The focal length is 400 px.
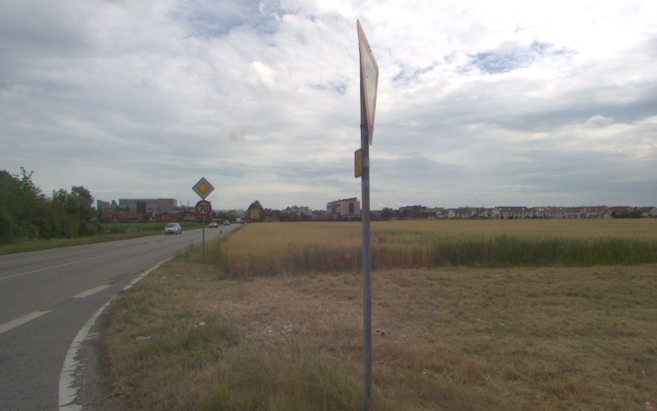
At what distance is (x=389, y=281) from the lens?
10225 mm

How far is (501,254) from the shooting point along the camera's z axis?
14.2m

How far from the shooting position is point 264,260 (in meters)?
12.2

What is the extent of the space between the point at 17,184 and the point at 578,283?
48642mm

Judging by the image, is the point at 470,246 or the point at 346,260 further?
the point at 470,246

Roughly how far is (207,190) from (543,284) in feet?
38.0

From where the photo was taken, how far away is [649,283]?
1016cm

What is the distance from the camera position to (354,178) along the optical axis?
3.05 meters

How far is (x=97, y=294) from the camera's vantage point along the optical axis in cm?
856

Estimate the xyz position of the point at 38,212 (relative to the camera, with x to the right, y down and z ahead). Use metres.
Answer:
(-30.75, 0.78, 43.17)

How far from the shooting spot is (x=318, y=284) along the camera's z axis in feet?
31.8

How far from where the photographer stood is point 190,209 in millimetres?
15121

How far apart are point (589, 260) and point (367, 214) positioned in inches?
580

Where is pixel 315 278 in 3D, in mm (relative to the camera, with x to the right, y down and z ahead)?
(-360, 1949, 11186)

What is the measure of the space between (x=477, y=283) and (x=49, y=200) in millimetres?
54030

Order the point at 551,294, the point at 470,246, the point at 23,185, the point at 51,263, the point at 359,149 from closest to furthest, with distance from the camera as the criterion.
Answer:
the point at 359,149
the point at 551,294
the point at 470,246
the point at 51,263
the point at 23,185

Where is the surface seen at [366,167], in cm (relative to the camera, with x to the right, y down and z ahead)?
(28, -27, 299)

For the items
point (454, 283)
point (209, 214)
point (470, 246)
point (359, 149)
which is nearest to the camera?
point (359, 149)

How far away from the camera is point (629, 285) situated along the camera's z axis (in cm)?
989

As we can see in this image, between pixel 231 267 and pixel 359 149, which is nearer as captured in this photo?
pixel 359 149

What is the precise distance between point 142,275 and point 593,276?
12.7 meters

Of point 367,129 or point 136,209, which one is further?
point 136,209

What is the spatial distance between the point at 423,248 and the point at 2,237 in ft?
129
